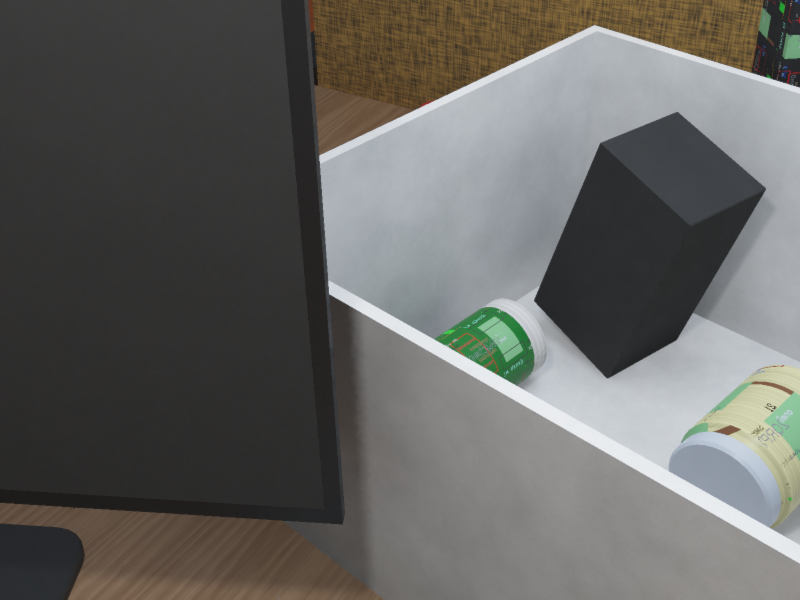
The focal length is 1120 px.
[INFO] estimated depth of the box at pixel [645, 241]: 31 inches.
[INFO] estimated depth of pixel [259, 345]: 21 inches.
[INFO] estimated depth of the jar at pixel [749, 447]: 28 inches.
[INFO] estimated depth of pixel [228, 495]: 23 inches.
[INFO] estimated depth of pixel [335, 477]: 23 inches.
